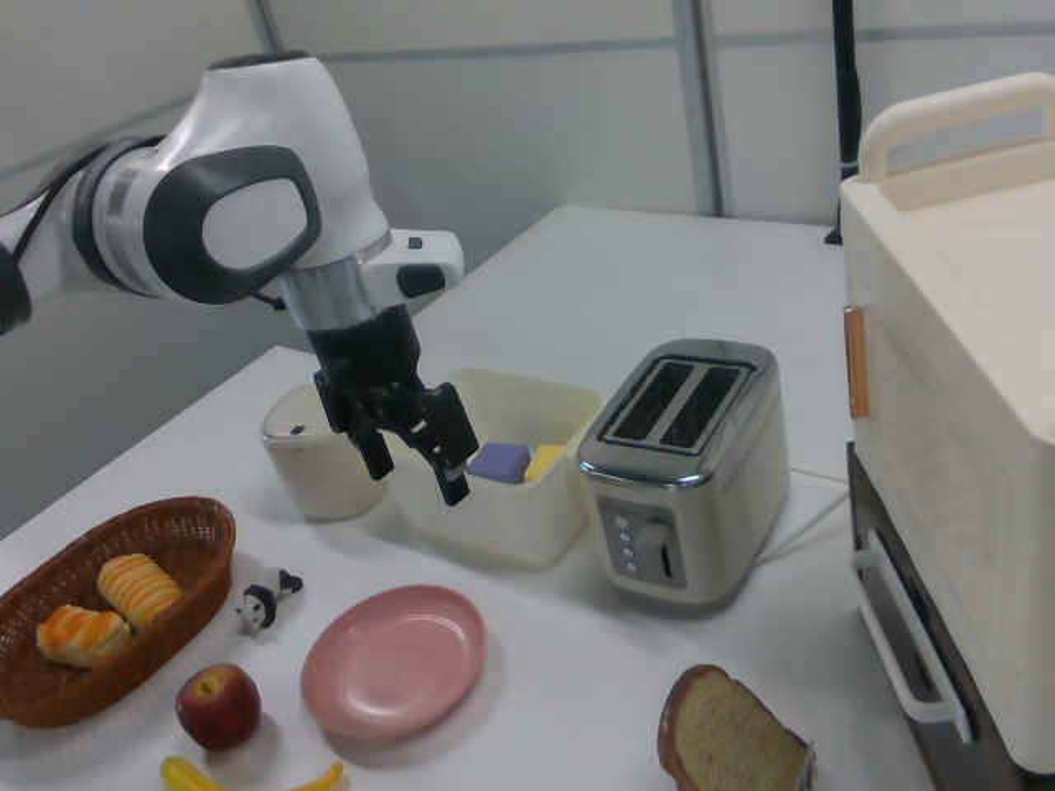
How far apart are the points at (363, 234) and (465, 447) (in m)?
0.173
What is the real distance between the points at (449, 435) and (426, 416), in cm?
2.2
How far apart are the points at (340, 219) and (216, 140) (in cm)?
9.6
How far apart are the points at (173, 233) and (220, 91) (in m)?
0.100
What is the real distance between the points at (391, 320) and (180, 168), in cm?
18.5
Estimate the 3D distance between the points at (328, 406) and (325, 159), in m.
0.236
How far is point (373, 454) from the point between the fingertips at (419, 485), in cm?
4.9
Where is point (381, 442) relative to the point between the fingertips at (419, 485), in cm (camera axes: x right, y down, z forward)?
-3.4, -3.4, 2.0
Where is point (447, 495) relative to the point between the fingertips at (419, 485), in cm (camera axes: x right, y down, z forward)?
2.6, 0.4, -4.5
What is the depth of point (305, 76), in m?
0.624
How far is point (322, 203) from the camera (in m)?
0.647
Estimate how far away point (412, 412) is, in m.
0.739
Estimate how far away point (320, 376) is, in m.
0.792
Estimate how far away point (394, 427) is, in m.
0.749
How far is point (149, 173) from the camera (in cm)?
58.7
